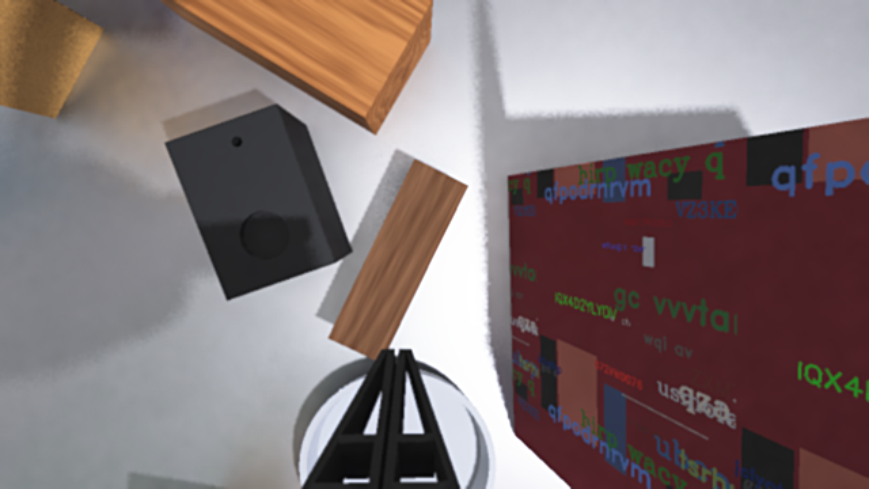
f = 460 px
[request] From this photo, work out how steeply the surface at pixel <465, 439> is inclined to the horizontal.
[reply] about 0°
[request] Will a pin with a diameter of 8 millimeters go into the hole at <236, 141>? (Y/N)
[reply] N
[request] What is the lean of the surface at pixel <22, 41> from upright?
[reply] about 0°
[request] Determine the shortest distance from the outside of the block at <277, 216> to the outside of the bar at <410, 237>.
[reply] about 9 millimeters
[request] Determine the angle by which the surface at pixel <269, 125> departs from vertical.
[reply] about 90°
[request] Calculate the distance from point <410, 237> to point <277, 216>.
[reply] about 62 millimeters
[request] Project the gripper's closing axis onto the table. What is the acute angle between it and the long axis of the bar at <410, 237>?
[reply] about 63°
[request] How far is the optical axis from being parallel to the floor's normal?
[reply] about 5°
